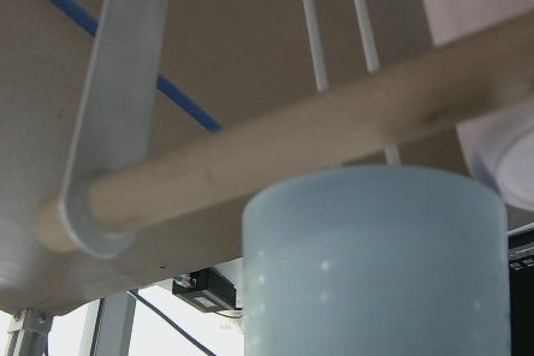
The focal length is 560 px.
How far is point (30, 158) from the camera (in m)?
0.388
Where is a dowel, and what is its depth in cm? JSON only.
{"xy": [360, 124], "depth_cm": 9.1}
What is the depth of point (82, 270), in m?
0.544
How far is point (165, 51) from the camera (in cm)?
30.9
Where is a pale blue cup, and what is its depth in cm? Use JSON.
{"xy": [372, 315], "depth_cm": 9.8}
